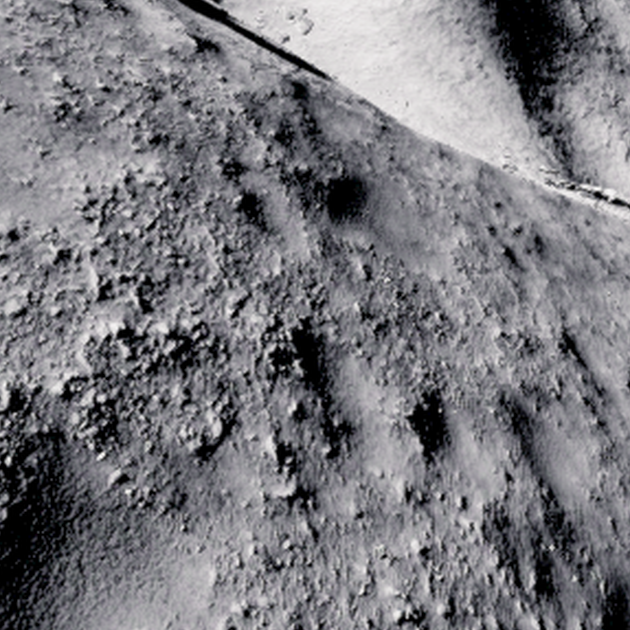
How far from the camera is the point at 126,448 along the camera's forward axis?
317cm

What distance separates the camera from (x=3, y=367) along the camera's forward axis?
119 inches

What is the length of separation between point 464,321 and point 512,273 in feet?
6.21

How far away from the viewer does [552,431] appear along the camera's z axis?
603cm

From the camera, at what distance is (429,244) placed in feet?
23.0

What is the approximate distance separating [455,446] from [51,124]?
11.2 feet

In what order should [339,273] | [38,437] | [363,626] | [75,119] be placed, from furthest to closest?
[339,273] → [75,119] → [363,626] → [38,437]

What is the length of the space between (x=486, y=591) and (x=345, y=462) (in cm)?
115

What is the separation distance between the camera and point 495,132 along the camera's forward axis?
199 ft

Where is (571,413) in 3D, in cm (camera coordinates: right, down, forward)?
(232, 91, 650)

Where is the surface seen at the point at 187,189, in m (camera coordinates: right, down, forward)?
(-0.88, -0.85, 4.83)

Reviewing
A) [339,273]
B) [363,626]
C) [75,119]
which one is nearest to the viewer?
[363,626]

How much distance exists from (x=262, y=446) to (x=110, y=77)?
9.96ft

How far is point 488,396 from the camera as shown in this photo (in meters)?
5.70

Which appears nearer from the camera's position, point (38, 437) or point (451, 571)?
point (38, 437)

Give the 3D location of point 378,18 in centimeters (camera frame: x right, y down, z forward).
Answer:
(575, -2728, 6679)

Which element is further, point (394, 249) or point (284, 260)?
point (394, 249)

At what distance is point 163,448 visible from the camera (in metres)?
3.31

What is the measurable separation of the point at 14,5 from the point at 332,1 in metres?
67.2

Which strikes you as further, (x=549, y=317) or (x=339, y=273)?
(x=549, y=317)

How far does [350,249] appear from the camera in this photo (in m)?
5.82

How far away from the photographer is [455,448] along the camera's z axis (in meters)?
4.92

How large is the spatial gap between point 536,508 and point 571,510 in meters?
0.47
